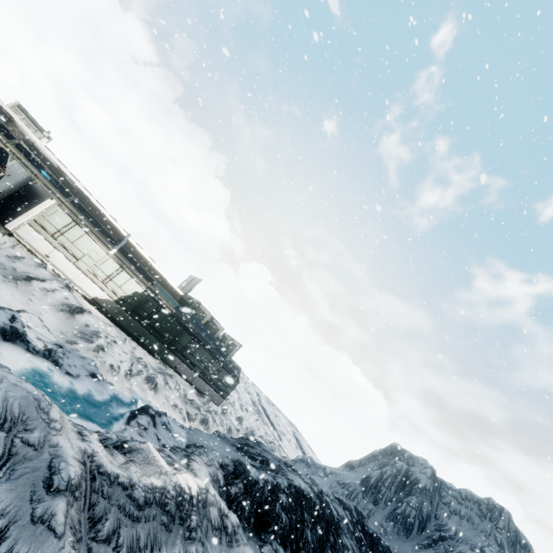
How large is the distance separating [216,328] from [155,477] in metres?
18.8

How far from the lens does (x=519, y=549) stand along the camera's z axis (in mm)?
24031

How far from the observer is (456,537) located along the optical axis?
23031 millimetres

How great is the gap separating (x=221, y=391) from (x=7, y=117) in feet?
74.4

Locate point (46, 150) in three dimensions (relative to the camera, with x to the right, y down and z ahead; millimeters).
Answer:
(-14444, -7886, 17344)

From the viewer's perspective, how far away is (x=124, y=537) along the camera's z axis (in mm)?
4246

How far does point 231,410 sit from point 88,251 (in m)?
18.1

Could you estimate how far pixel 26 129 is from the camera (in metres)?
16.7

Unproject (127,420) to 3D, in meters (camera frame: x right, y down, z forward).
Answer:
(-5.64, 5.45, 10.47)

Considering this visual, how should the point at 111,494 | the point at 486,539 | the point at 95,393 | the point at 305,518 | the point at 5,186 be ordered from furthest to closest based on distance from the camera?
1. the point at 486,539
2. the point at 5,186
3. the point at 305,518
4. the point at 95,393
5. the point at 111,494

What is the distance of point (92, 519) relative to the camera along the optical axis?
160 inches

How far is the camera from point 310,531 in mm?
11422

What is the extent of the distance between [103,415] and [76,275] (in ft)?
32.4

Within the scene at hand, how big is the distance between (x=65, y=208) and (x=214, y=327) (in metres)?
13.5

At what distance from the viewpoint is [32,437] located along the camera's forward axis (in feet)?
12.9

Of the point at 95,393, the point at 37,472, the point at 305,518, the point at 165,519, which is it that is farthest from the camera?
the point at 305,518

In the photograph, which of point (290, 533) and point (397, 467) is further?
point (397, 467)

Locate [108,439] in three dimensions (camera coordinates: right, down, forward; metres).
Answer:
(-3.79, 3.67, 6.23)

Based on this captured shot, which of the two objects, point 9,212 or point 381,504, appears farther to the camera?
point 381,504

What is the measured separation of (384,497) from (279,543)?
2176 centimetres

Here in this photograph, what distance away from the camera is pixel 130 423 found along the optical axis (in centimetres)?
1027

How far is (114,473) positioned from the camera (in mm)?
4723

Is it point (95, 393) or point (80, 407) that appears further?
point (95, 393)
